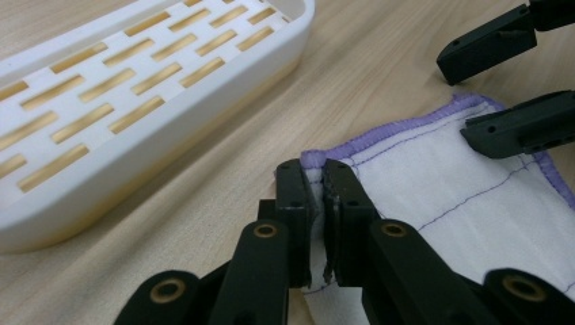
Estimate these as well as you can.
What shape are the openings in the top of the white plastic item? They are elongated, narrow rectangular slots.
Camera-to-cloth at (441,183) range? (in centimeters) Format: JSON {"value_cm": 11.1}
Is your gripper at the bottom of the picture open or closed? Closed, pinching the fabric
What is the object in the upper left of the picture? It is a white plastic rack or tray with slots in it.
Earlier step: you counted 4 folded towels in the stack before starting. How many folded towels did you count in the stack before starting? 4 towels
